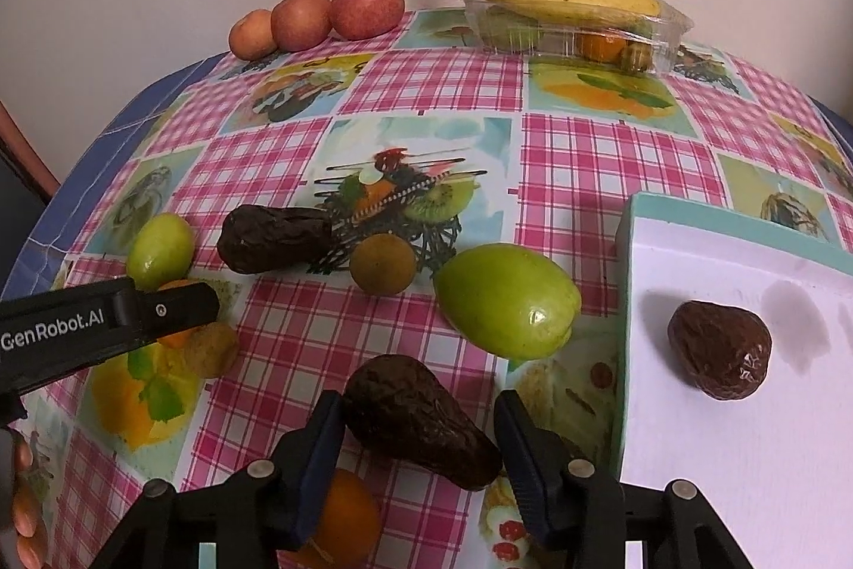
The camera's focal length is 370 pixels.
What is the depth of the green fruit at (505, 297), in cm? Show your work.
True span ≈ 3.6 cm
Endpoints: (485, 350), (525, 248)
Span in pixels = √((525 - 485)² + (350 - 248)²) = 110 px
Distance from the camera = focal length × true span / span in pixels = 370 × 3.6 / 110 = 12.1 cm
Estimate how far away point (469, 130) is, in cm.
19.4
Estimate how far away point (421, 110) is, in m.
0.21
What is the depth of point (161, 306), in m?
0.12
